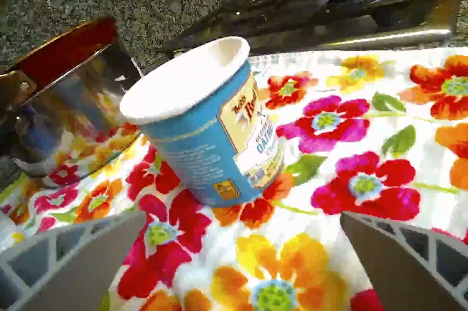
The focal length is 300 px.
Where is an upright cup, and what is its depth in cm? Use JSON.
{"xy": [210, 122], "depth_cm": 15.1}
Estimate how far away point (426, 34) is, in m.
0.255
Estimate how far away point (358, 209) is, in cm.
14.9
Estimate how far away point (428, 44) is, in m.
0.252
